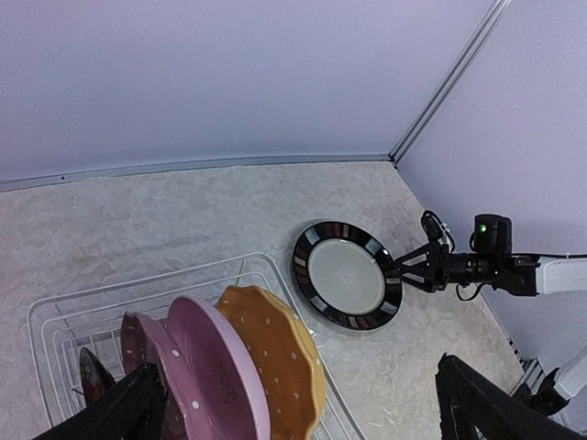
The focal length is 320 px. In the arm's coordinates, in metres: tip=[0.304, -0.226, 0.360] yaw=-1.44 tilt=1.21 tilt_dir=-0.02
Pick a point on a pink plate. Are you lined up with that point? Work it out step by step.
Pink plate: at (225, 368)
Going straight down, the gripper lands at: (214, 423)
Gap right in the image ~ 0.005 m
Gap up in the image ~ 0.049 m
Image right, in the arm's axes = (cos(yaw), sin(yaw)) = (cos(-1.44), sin(-1.44)) = (0.130, -0.991)
Image up, in the arm's axes = (-sin(yaw), cos(yaw)) = (0.991, 0.130)
Move = gap right * image right + gap up * image up = 0.005 * (0.130, -0.991) + 0.049 * (0.991, 0.130) = (0.049, 0.001) m
New position = tip + move = (0.304, -0.226) + (0.049, 0.001) = (0.353, -0.225) m
Length of the move = sqrt(0.049**2 + 0.001**2) = 0.049 m
Lined up (within 0.02 m)? 0.049 >= 0.02, so no
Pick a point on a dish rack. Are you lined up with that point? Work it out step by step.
Dish rack: at (70, 323)
Going straight down, the gripper lands at: (214, 423)
Gap right in the image ~ -0.192 m
Gap up in the image ~ 0.110 m
Image right, in the arm's axes = (cos(yaw), sin(yaw)) = (cos(-1.44), sin(-1.44)) = (0.130, -0.991)
Image up, in the arm's axes = (-sin(yaw), cos(yaw)) = (0.991, 0.130)
Move = gap right * image right + gap up * image up = -0.192 * (0.130, -0.991) + 0.110 * (0.991, 0.130) = (0.084, 0.205) m
New position = tip + move = (0.304, -0.226) + (0.084, 0.205) = (0.388, -0.021) m
Length of the move = sqrt(0.084**2 + 0.205**2) = 0.222 m
Lined up (within 0.02 m)? 0.222 >= 0.02, so no
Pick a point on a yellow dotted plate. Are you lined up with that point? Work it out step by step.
Yellow dotted plate: at (280, 344)
Going straight down, the gripper lands at: (214, 423)
Gap right in the image ~ 0.057 m
Gap up in the image ~ 0.082 m
Image right, in the arm's axes = (cos(yaw), sin(yaw)) = (cos(-1.44), sin(-1.44)) = (0.130, -0.991)
Image up, in the arm's axes = (-sin(yaw), cos(yaw)) = (0.991, 0.130)
Move = gap right * image right + gap up * image up = 0.057 * (0.130, -0.991) + 0.082 * (0.991, 0.130) = (0.089, -0.046) m
New position = tip + move = (0.304, -0.226) + (0.089, -0.046) = (0.393, -0.272) m
Length of the move = sqrt(0.089**2 + (-0.046)**2) = 0.100 m
Lined up (within 0.02 m)? 0.100 >= 0.02, so no
